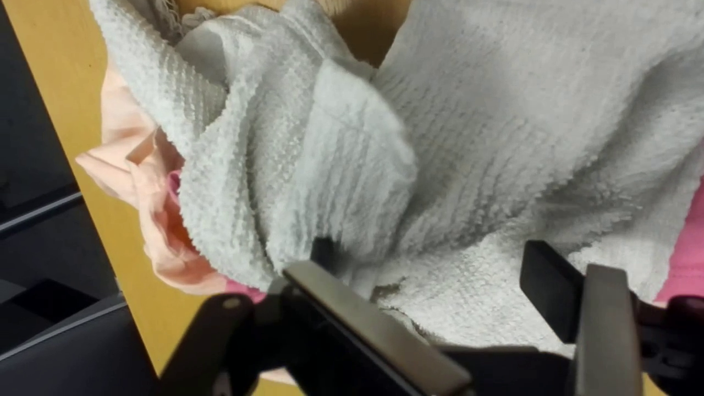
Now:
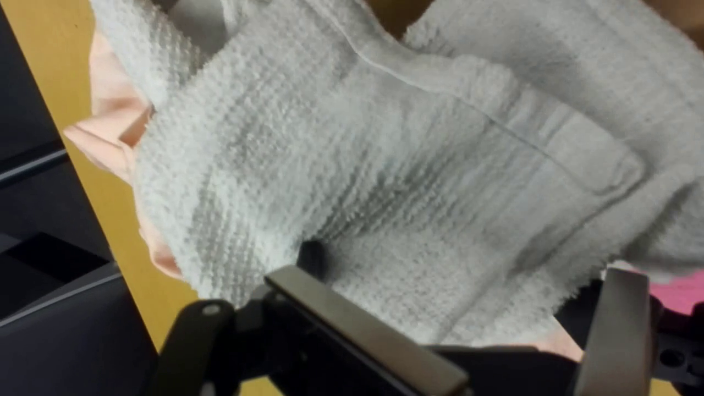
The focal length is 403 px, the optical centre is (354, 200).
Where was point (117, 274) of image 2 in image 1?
[122, 303]
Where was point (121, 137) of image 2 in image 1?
[127, 157]
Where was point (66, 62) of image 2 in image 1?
[80, 98]
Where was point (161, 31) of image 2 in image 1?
[169, 59]
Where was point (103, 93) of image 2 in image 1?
[112, 124]
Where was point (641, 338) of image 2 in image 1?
on the gripper
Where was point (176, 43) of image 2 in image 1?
[182, 69]
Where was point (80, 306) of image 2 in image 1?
[83, 336]
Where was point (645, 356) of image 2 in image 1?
on the gripper
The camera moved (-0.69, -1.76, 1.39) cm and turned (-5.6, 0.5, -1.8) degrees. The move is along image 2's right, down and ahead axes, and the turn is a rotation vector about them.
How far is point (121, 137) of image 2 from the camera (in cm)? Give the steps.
Match in image 1: (127, 157)
Lens distortion: small
Corrected for the turn = (127, 157) rotated by (5.6, -0.5, 1.8) degrees = (121, 109)
Disparity in y = 109 − 137 = -28 px
Pixels from centre = 109 − 200 = -91 px
Depth = (focal length × move down − pixels from centre × move ahead) ÷ disparity = (403 × (-1.76) − (-91) × 1.39) ÷ (-28) = (-709.28 − (-126.49)) ÷ (-28) = -582.79 ÷ (-28) = 20.8 cm
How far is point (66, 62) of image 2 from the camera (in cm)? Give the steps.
Match in image 1: (80, 98)
Lens distortion: small
Corrected for the turn = (80, 98) rotated by (5.6, -0.5, 1.8) degrees = (70, 45)
Disparity in y = 45 − 62 = -17 px
Pixels from centre = 45 − 200 = -155 px
Depth = (focal length × move down − pixels from centre × move ahead) ÷ disparity = (403 × (-1.76) − (-155) × 1.39) ÷ (-17) = (-709.28 − (-215.45)) ÷ (-17) = -493.83 ÷ (-17) = 29.0 cm
